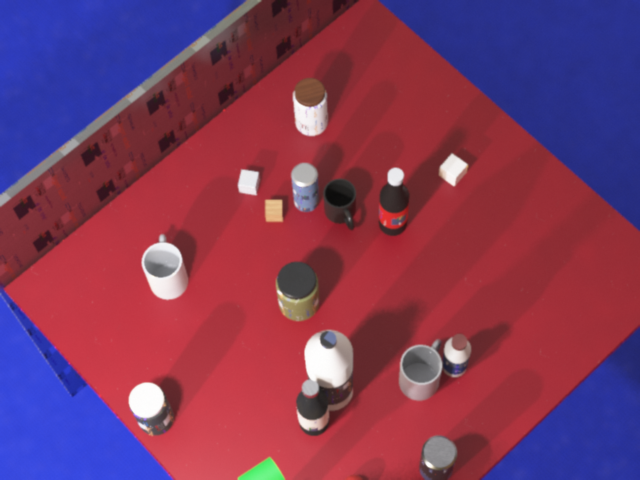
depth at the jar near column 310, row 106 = 2.77 m
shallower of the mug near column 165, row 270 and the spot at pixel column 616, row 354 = the mug near column 165, row 270
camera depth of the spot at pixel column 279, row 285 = 2.62 m
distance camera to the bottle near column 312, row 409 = 2.49 m
